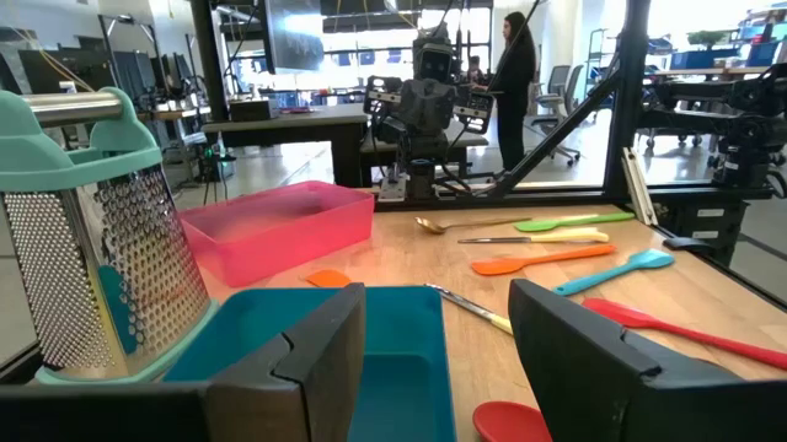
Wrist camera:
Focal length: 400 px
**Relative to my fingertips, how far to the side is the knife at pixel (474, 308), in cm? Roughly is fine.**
Right 7 centimeters

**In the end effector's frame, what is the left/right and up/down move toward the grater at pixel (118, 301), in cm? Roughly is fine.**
Left 25 centimeters, then down 12 centimeters

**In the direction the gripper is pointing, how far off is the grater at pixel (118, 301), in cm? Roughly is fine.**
19 centimeters

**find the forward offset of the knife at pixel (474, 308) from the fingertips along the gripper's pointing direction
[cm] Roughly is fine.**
28 centimeters

